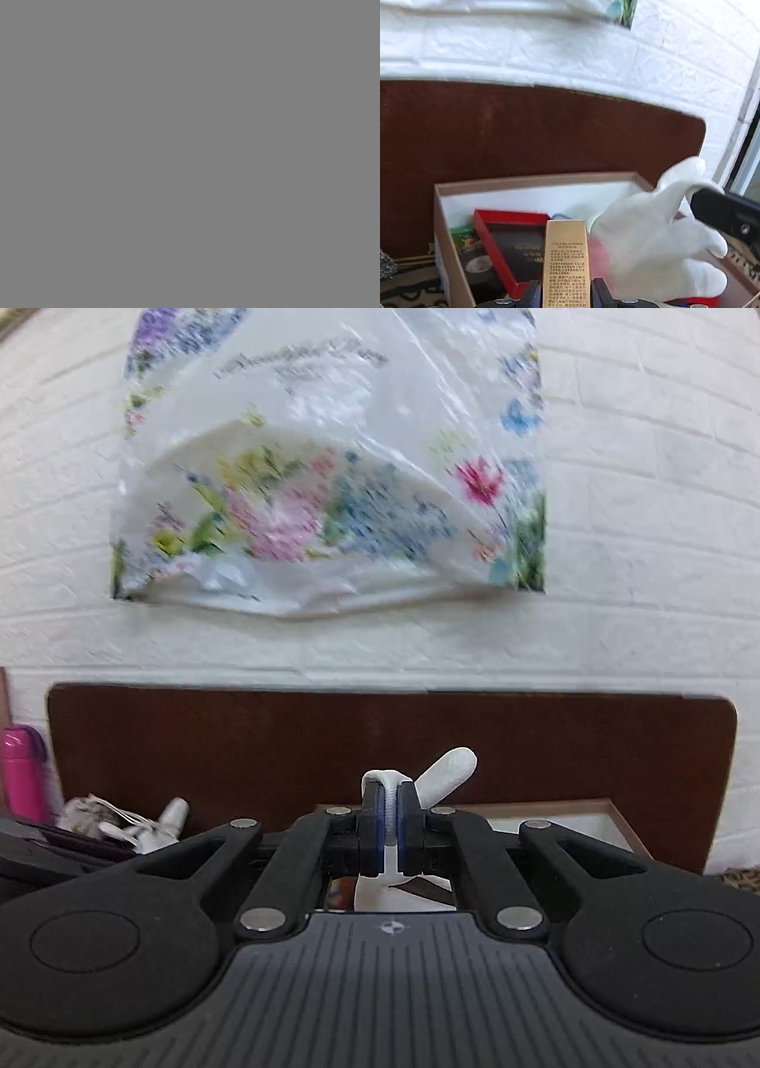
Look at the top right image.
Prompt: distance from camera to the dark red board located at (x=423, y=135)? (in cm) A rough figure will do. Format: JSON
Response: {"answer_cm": 31}

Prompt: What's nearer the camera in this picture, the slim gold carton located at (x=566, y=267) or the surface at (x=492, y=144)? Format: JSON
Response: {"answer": "slim gold carton located at (x=566, y=267)"}

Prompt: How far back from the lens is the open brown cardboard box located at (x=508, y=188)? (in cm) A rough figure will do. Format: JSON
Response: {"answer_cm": 38}

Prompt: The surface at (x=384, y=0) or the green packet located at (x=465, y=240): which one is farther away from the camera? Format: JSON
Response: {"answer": "green packet located at (x=465, y=240)"}

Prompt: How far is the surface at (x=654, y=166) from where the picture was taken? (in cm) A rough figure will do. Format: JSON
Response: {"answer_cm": 52}

